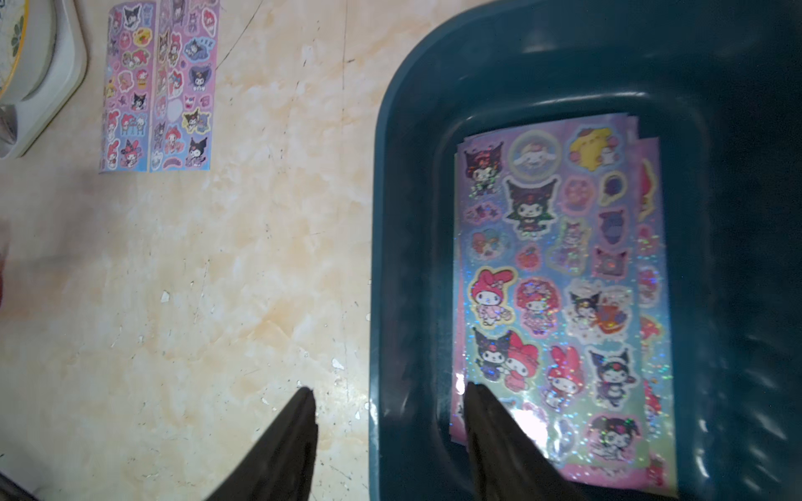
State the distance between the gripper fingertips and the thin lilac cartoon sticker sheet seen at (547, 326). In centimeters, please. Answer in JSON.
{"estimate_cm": 10.0}
